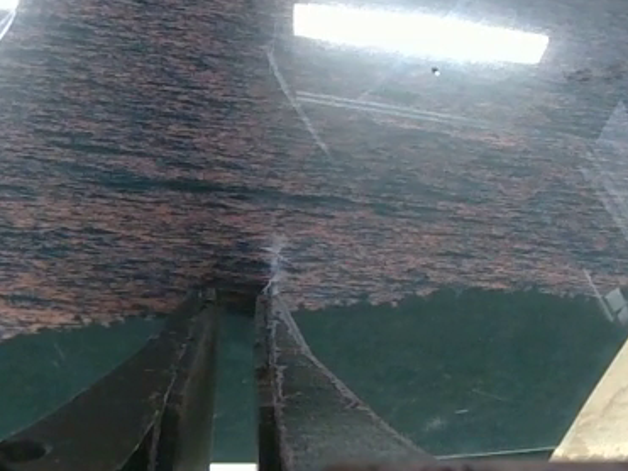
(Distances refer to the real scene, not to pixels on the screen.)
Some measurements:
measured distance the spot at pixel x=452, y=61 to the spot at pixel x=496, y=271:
2.1 inches.
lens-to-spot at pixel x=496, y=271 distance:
6.3 inches.
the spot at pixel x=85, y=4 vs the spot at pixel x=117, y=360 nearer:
The spot at pixel x=85, y=4.
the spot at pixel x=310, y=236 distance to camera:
5.7 inches.
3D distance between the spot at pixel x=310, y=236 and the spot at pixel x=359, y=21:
1.8 inches.
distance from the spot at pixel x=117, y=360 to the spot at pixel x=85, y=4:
3.0 inches.
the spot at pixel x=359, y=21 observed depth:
4.7 inches.
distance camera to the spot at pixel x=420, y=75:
5.0 inches.
